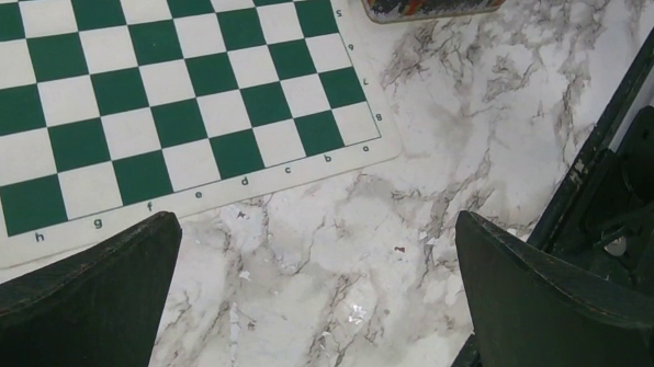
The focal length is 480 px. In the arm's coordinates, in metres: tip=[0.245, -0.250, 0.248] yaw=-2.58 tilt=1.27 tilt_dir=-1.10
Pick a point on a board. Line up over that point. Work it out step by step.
Board: pixel (161, 84)
Spot straight below the gripper: (238, 300)
Error right in the image ≈ -0.076 m
Error up in the image ≈ 0.167 m
Image right, in the arm's axes = (cos(yaw), sin(yaw)) = (cos(-2.58), sin(-2.58)) = (-0.846, -0.533)
Image up, in the arm's axes = (-sin(yaw), cos(yaw)) = (0.533, -0.846)
Move = error right * image right + error up * image up = -0.076 * (-0.846, -0.533) + 0.167 * (0.533, -0.846) = (0.153, -0.101) m
Target = tip + move = (0.245, -0.250) + (0.153, -0.101) = (0.398, -0.351) m
Length of the move = sqrt(0.153^2 + (-0.101)^2) = 0.183 m
Already lined up (within 0.02 m)? 0.183 >= 0.02, so no
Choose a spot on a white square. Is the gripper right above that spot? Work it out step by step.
White square: pixel (106, 46)
Spot straight below the gripper: (238, 300)
Error right in the image ≈ -0.121 m
Error up in the image ≈ 0.194 m
Image right, in the arm's axes = (cos(yaw), sin(yaw)) = (cos(-2.58), sin(-2.58)) = (-0.846, -0.533)
Image up, in the arm's axes = (-sin(yaw), cos(yaw)) = (0.533, -0.846)
Move = error right * image right + error up * image up = -0.121 * (-0.846, -0.533) + 0.194 * (0.533, -0.846) = (0.206, -0.100) m
Target = tip + move = (0.245, -0.250) + (0.206, -0.100) = (0.451, -0.350) m
Length of the move = sqrt(0.206^2 + (-0.100)^2) = 0.229 m
Lined up (within 0.02 m)? 0.229 >= 0.02, so no
